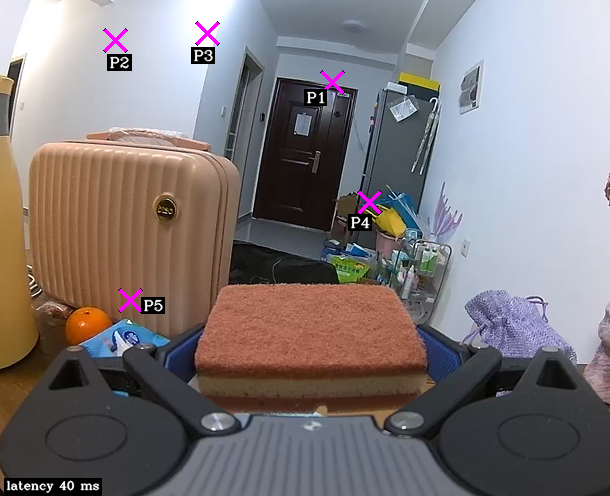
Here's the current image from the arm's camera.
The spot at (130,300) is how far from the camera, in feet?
1.2

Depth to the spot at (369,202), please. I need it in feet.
9.3

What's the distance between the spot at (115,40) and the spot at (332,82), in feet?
9.7

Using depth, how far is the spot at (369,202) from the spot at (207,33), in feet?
6.8

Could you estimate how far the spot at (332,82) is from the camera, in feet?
13.7

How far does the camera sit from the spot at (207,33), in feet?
7.1

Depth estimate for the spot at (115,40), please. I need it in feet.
7.2

